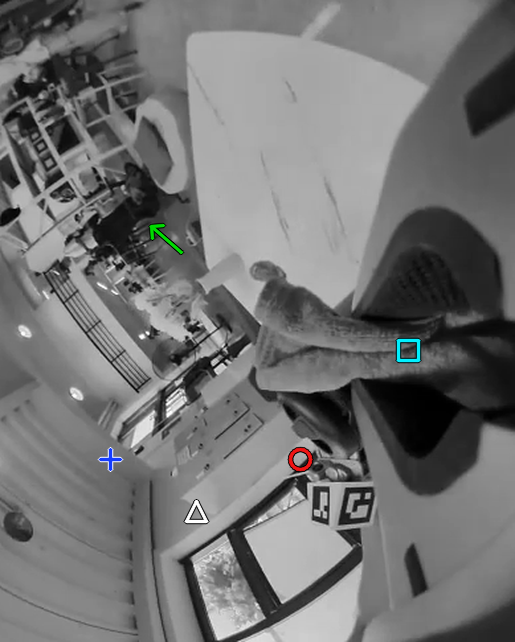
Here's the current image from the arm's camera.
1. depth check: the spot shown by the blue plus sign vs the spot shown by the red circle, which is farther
The spot shown by the blue plus sign
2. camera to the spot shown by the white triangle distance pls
1.33 metres
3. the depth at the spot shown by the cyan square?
0.08 metres
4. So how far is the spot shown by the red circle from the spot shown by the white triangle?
1.14 metres
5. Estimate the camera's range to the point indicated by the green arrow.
3.26 metres
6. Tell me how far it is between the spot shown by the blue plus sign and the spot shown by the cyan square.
3.15 metres
